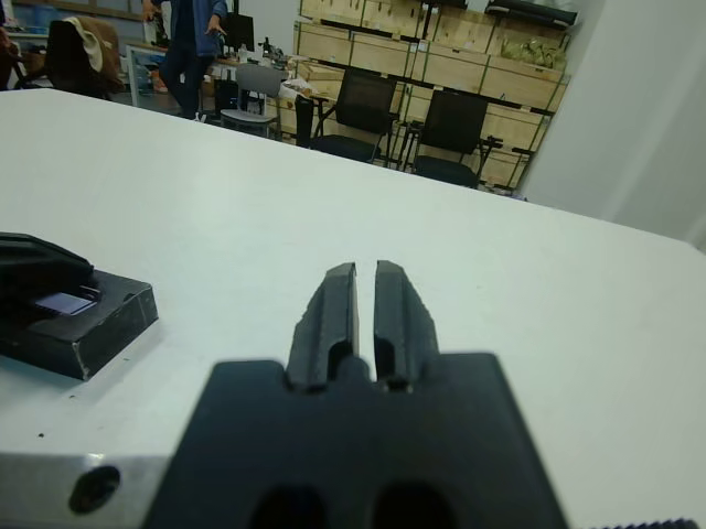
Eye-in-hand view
Depth reading at the spot at 577,461, in feet? Format: JSON
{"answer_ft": 0.6}

How far is the spot at 424,97 away from the spot at 592,157, in feet? Format: JSON
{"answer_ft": 5.8}

Does the spot at 367,29 or the spot at 592,157 sit farther from the camera? Format: JSON
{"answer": "spot at 367,29"}

